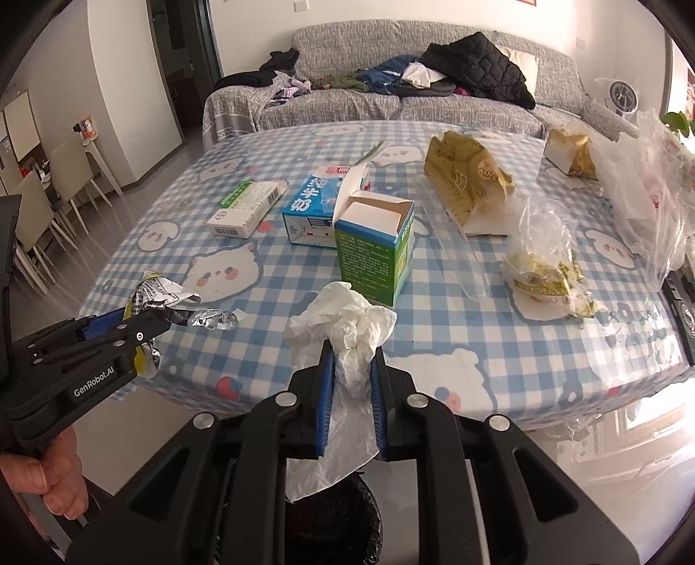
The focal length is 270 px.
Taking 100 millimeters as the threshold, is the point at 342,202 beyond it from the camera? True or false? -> True.
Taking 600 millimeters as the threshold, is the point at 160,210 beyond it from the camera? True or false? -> False.
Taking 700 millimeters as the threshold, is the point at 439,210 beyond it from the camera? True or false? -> False.
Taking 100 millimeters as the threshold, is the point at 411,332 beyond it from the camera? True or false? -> True.
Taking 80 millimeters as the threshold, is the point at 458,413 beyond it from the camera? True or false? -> True.
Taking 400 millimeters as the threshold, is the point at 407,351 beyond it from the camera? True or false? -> False.
